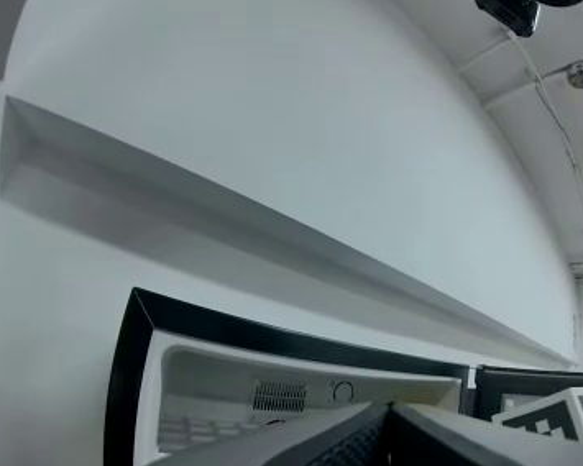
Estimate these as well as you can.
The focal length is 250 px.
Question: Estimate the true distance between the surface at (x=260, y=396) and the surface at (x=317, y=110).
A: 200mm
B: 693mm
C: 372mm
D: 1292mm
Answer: B: 693mm

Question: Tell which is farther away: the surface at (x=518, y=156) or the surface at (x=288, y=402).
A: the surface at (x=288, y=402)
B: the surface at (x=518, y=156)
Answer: B: the surface at (x=518, y=156)

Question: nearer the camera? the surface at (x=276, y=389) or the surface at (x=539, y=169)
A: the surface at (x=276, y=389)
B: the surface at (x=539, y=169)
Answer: A: the surface at (x=276, y=389)

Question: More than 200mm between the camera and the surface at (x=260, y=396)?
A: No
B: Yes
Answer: B: Yes

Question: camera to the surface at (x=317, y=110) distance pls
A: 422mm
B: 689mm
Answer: B: 689mm

